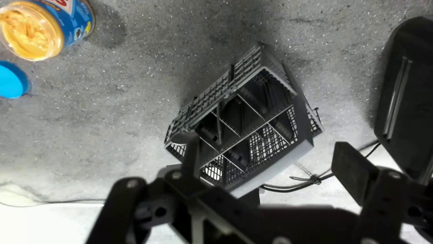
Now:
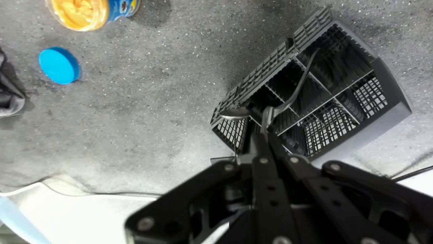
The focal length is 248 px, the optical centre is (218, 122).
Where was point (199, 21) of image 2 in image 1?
[153, 45]
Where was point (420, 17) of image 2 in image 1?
[334, 54]
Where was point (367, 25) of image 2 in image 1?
[296, 58]
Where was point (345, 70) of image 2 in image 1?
[276, 99]
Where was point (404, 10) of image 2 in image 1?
[323, 48]
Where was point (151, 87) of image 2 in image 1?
[107, 102]
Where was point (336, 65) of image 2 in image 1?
[271, 92]
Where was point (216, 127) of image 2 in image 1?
[170, 146]
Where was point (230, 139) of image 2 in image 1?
[182, 155]
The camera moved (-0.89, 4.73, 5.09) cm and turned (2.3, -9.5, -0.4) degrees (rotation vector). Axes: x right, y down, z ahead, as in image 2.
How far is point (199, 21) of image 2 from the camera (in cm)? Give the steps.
In image 1: (153, 45)
Lens distortion: small
Corrected for the turn = (153, 45) rotated by (-2.3, 9.5, 0.4) degrees = (196, 58)
Shift in y = 58 - 21 = 37 px
Pixels from centre = 58 - 122 = -64 px
Depth = (focal length * move down - pixels from centre * move ahead) / shift = (248 * 4.73 - (-64) * 5.09) / 37 = (1173.04 - (-325.76)) / 37 = 1498.8 / 37 = 40.5 cm
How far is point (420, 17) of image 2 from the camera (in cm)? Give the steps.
In image 1: (334, 54)
Lens distortion: small
Corrected for the turn = (334, 54) rotated by (-2.3, 9.5, 0.4) degrees = (388, 59)
Shift in y = 59 - 17 = 42 px
Pixels from centre = 59 - 122 = -63 px
Depth = (focal length * move down - pixels from centre * move ahead) / shift = (248 * 4.73 - (-63) * 5.09) / 42 = (1173.04 - (-320.67)) / 42 = 1493.71 / 42 = 35.6 cm
